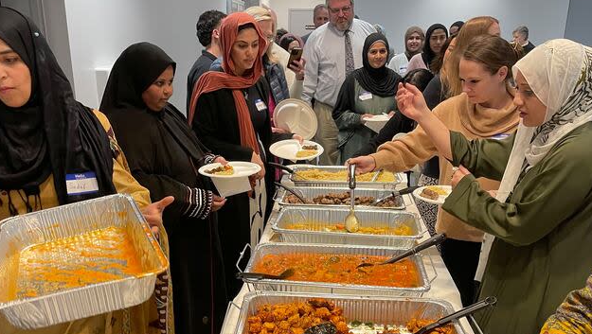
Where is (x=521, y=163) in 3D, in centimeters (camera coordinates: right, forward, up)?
(67, 136, 1)

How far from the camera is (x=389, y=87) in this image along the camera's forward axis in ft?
10.5

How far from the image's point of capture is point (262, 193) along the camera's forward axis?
2.56 meters

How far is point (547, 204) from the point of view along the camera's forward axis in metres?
1.15

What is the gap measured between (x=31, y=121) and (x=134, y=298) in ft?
2.08

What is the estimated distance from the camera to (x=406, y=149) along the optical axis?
188cm

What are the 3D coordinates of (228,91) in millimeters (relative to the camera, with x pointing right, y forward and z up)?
(-344, 2275, 386)

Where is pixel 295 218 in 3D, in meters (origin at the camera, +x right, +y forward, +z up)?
(-0.01, 1.96, -0.22)

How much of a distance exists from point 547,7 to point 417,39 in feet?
13.5

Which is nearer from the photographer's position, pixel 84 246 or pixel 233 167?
pixel 84 246

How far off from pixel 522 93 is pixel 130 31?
2.41 meters

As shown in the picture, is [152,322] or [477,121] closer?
[152,322]

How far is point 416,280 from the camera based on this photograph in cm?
147

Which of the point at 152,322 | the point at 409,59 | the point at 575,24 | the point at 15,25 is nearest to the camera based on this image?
the point at 15,25

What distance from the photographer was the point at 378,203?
2075 mm

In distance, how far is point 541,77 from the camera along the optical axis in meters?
1.20

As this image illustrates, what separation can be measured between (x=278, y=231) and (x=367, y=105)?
1730 millimetres

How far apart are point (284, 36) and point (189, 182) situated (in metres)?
3.62

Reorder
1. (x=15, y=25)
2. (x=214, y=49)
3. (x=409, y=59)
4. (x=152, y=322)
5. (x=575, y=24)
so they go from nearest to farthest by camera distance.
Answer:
(x=15, y=25), (x=152, y=322), (x=214, y=49), (x=409, y=59), (x=575, y=24)

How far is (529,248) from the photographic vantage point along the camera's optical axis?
128cm

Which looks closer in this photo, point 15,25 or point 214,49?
point 15,25

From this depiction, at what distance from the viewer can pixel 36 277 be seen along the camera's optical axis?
0.97 metres

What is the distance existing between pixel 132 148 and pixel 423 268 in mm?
1113
